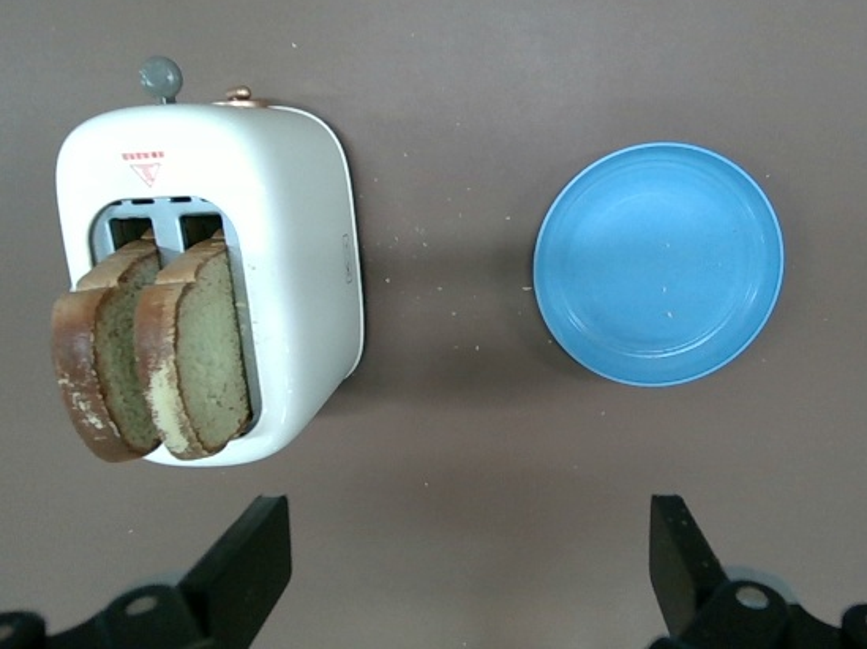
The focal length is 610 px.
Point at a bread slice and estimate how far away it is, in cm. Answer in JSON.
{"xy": [92, 316], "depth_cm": 29.3}
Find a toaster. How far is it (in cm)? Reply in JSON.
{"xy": [240, 166], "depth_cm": 33.7}
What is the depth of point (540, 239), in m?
0.480
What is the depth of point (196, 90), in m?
0.481
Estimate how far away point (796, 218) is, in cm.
49.6
